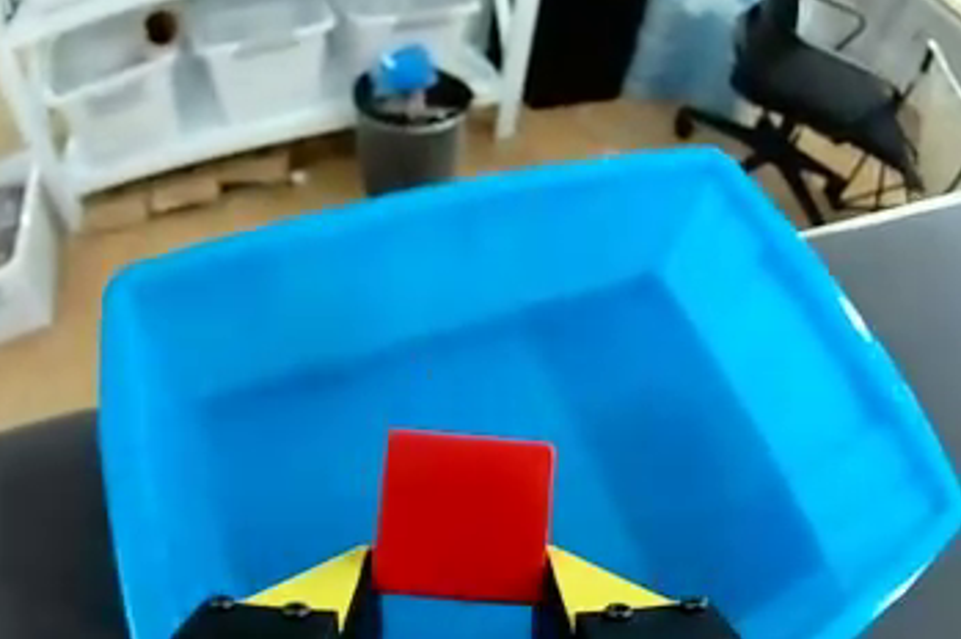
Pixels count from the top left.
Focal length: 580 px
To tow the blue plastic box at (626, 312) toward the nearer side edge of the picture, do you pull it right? yes
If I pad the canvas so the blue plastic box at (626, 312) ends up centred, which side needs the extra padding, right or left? right
